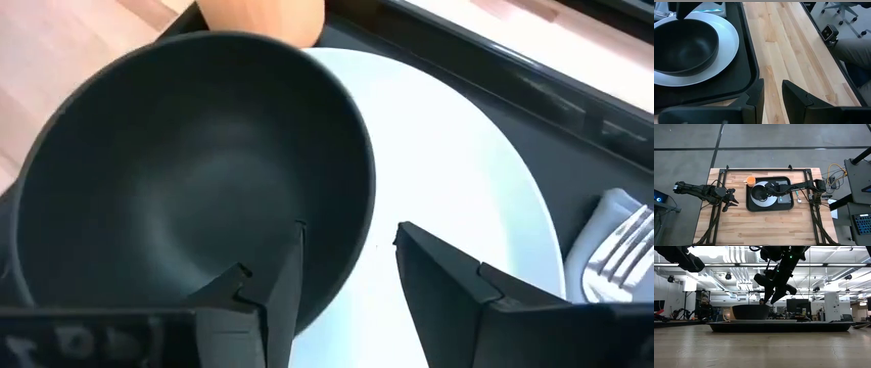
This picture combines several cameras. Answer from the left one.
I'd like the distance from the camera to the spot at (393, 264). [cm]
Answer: 19.9 centimetres
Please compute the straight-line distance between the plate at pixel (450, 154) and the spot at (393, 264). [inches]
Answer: 3.1 inches
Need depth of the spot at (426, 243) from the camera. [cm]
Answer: 8.5 centimetres
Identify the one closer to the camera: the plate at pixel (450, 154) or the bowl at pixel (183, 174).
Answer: The bowl
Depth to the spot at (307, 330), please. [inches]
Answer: 7.5 inches
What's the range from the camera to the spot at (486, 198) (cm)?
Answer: 20.3 centimetres
